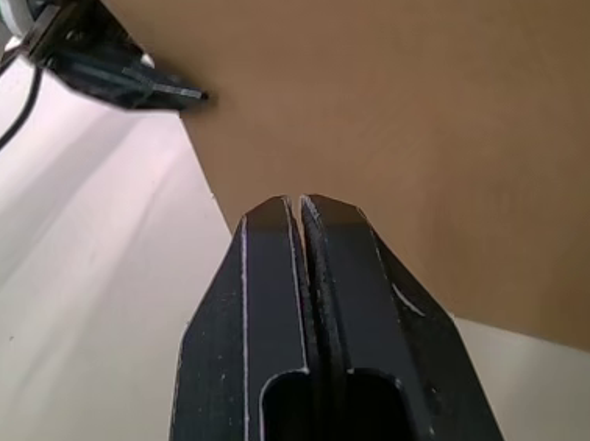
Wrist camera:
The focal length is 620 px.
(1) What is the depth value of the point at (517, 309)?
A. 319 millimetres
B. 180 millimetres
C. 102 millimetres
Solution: B
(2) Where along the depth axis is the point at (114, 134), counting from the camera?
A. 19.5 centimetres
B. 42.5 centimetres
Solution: B
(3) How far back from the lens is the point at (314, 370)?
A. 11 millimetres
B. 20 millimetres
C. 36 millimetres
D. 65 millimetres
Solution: D
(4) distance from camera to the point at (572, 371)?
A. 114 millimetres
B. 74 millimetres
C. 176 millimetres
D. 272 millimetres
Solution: C
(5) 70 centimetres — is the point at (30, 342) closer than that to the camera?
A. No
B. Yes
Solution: B
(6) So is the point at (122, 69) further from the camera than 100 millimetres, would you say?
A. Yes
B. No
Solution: A
